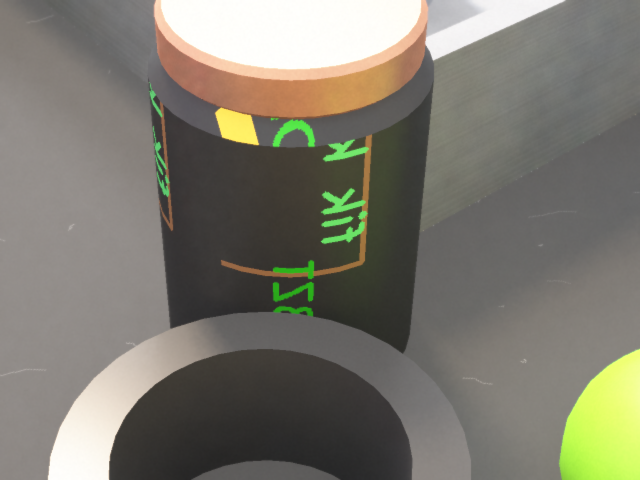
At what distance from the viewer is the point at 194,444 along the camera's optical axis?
1.126 ft

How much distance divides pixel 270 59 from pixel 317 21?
22mm

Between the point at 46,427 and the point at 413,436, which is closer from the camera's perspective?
the point at 413,436

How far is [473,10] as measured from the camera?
0.561 metres

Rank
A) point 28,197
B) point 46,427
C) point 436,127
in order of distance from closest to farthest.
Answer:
1. point 46,427
2. point 436,127
3. point 28,197

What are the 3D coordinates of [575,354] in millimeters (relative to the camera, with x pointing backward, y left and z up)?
(-394, -85, -38)

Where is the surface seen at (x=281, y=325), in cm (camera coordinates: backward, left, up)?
(-33.4, 1.1, -2.4)

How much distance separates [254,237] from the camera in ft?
1.056

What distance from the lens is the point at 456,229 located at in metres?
0.442

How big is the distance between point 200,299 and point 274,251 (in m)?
0.036

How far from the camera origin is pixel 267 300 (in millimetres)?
336

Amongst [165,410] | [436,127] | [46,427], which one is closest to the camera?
[165,410]

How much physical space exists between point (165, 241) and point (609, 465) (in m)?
0.143

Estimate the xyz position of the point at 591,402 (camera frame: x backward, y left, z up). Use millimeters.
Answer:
(-313, -72, -43)

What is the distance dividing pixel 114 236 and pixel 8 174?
5.9 centimetres

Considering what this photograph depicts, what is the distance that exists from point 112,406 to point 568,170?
0.233 m

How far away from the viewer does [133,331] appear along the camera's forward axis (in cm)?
39.9

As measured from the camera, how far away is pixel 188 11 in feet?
1.024

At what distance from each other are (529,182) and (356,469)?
0.166m

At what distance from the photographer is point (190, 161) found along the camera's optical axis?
1.037ft

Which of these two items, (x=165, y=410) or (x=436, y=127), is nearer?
(x=165, y=410)

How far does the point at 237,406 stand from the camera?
34.1cm
